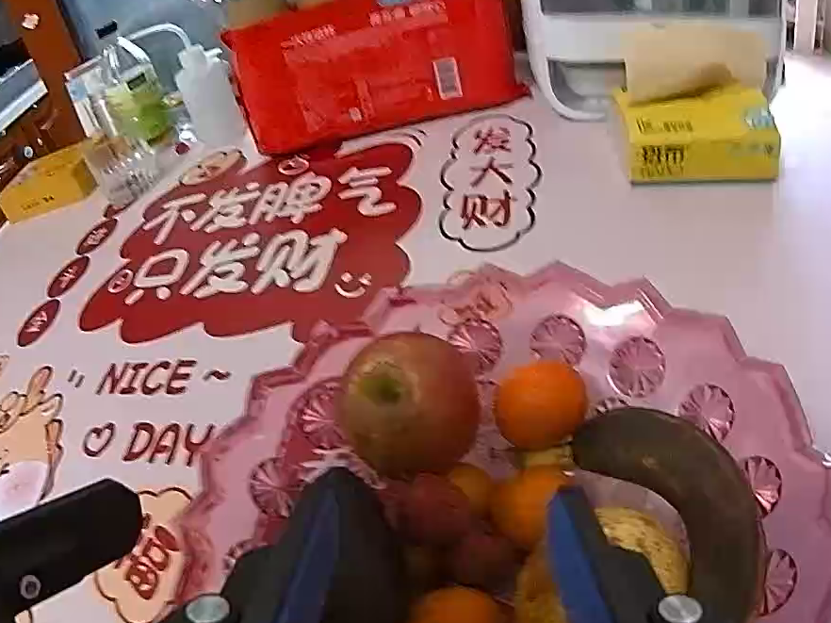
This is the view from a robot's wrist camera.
Judging by the image, how wide do you think the red apple is?
[A] 13.7 centimeters [B] 6.3 centimeters [C] 29.7 centimeters [D] 2.9 centimeters
Answer: B
Work out how far the brown banana is from the camera's viewpoint.
[A] 21.5 centimeters [B] 7.2 centimeters [C] 12.4 centimeters [D] 37.4 centimeters
Answer: A
